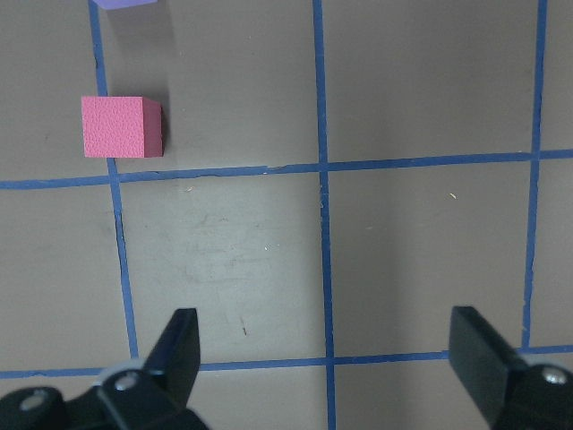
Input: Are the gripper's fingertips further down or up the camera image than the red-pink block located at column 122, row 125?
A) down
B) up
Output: A)
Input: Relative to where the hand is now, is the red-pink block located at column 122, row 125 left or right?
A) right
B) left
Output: B)
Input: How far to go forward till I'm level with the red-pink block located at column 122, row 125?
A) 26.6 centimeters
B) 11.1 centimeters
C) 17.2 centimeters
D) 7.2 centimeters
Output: A)
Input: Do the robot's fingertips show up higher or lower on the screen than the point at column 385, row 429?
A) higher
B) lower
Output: A)
